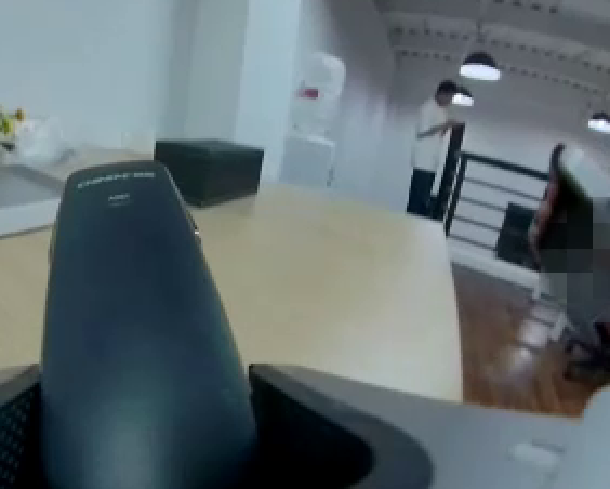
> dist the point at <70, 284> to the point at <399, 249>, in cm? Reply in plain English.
Roughly 50.5 centimeters.
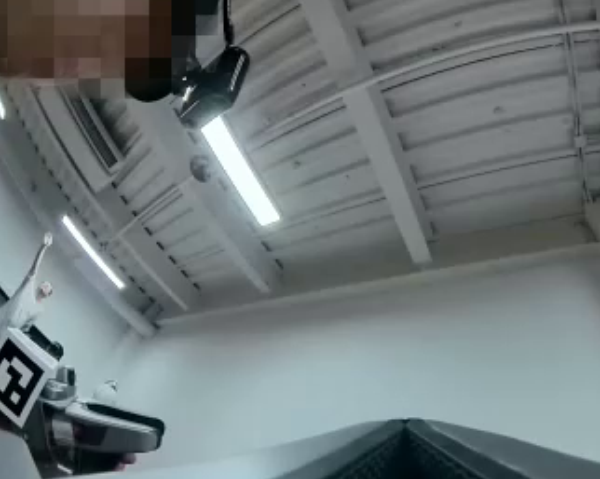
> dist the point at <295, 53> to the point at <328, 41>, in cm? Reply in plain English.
Roughly 41.9 centimeters.
